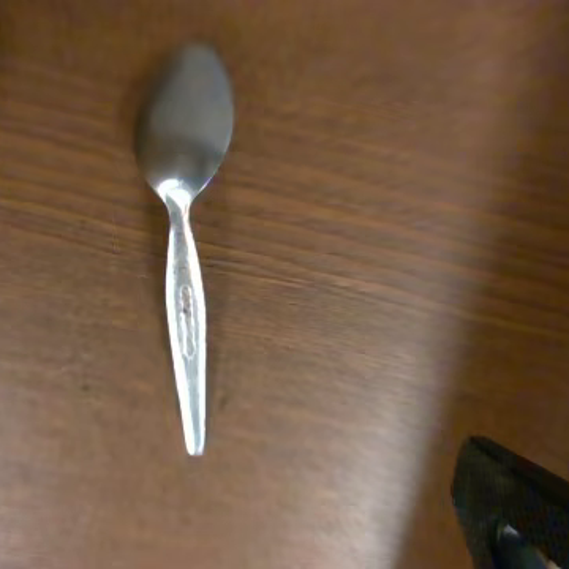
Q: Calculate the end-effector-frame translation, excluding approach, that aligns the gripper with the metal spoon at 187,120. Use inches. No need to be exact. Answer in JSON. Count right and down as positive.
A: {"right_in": 0, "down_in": -2}
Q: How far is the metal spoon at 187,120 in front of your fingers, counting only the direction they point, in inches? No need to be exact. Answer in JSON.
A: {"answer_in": 3}
